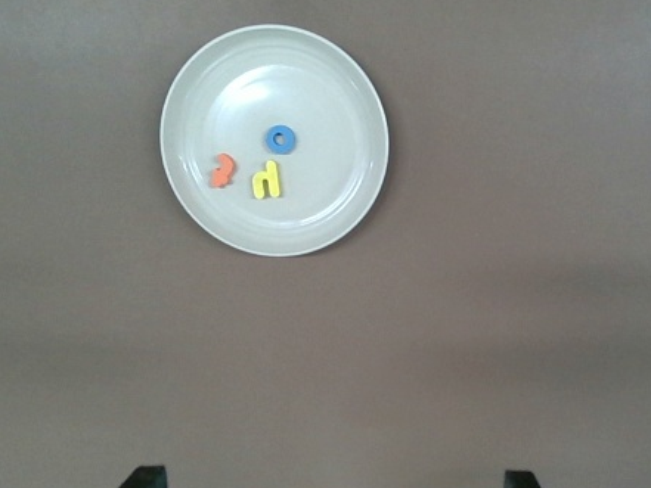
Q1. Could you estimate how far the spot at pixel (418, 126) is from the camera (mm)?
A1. ~523mm

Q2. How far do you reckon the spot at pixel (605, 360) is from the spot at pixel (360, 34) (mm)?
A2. ~399mm

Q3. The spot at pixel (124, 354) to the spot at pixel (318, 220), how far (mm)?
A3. ~243mm

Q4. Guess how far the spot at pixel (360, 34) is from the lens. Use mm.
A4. ~511mm

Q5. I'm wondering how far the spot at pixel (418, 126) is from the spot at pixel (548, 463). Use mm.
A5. ~382mm

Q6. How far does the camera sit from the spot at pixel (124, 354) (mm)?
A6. ~589mm

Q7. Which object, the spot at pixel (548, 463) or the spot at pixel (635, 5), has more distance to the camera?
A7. The spot at pixel (548, 463)

